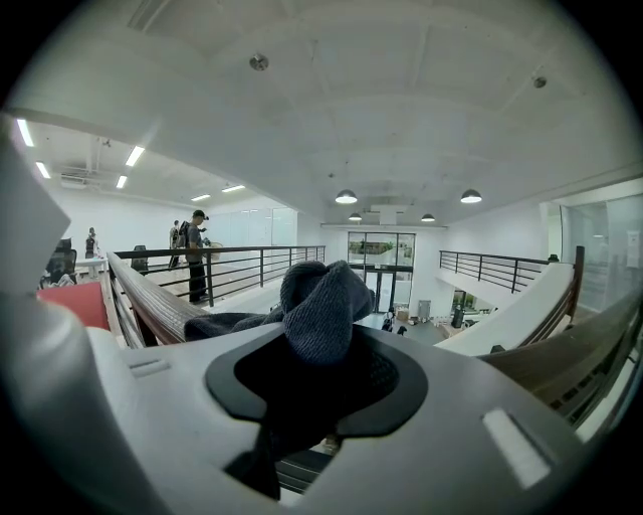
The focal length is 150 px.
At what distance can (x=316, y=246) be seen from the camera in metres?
6.225

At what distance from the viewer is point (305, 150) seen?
334.5cm

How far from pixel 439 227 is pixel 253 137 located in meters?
7.476

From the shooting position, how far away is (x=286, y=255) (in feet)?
14.767

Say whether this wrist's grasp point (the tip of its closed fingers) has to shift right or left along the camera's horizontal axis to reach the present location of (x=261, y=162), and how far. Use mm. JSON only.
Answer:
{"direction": "left", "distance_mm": 1106}

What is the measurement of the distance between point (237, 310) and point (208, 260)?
0.867 meters

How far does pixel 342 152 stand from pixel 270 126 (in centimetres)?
177.4

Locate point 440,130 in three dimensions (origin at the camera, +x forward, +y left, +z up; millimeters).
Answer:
(2007, -2365, 2392)

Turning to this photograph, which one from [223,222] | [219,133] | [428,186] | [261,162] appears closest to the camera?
[219,133]

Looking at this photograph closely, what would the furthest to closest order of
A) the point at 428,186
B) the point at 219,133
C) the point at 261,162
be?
1. the point at 428,186
2. the point at 261,162
3. the point at 219,133

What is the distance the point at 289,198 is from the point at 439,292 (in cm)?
784.6

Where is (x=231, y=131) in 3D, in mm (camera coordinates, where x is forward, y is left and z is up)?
(1747, 1349, 1841)

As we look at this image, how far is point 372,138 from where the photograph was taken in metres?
2.731

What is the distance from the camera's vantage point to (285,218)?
16.009 ft

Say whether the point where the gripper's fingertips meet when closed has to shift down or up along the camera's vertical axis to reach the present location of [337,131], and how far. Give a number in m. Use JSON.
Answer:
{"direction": "up", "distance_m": 2.560}

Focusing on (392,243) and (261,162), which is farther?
(392,243)

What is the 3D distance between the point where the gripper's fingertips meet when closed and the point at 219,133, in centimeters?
268.7

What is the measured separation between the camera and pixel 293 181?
376.4cm

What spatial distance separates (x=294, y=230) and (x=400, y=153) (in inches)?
145.20

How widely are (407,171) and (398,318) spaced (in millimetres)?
6343

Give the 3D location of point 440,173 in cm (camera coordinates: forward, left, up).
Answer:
(339.3, -346.9, 226.1)

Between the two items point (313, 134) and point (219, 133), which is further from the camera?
point (313, 134)

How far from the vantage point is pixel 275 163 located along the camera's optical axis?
2945 mm

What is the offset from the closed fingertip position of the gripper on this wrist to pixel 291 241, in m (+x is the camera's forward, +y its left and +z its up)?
(4.723, 0.906, 0.380)

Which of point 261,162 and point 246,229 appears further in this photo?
point 246,229

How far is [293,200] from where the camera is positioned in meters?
3.888

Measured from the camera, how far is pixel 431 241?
6.257m
